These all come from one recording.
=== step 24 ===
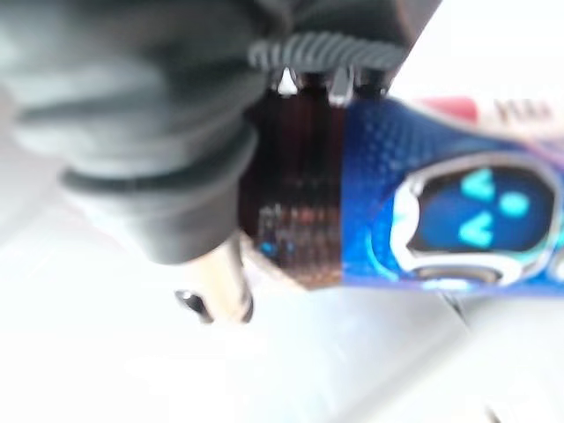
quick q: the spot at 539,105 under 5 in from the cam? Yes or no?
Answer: yes
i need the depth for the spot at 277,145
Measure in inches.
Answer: 3.7 in
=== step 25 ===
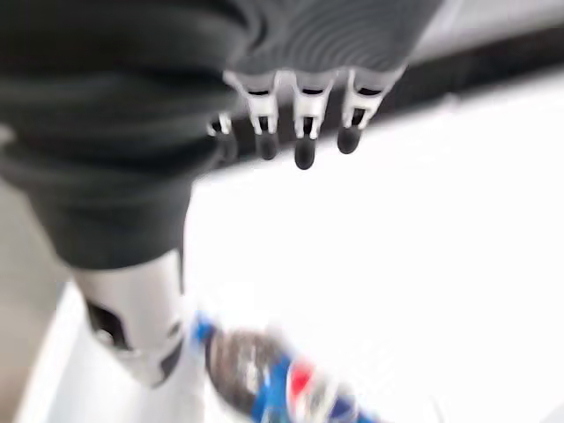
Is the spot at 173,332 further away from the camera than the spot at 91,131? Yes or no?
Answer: yes
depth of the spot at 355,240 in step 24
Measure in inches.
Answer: 3.7 in
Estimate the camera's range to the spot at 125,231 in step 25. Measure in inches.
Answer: 3.6 in
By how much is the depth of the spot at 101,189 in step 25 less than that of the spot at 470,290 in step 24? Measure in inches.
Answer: 1.1 in
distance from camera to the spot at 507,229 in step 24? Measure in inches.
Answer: 3.5 in
